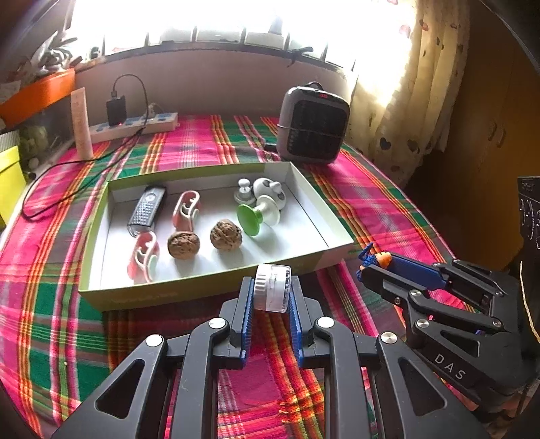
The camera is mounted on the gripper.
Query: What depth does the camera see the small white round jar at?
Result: 10.3 cm
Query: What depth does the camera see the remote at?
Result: 18.0 cm
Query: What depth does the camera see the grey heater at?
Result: 30.7 cm
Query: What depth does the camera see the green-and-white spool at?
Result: 19.3 cm
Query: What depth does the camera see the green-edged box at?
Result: 14.6 cm
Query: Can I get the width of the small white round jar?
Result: 1.9 cm
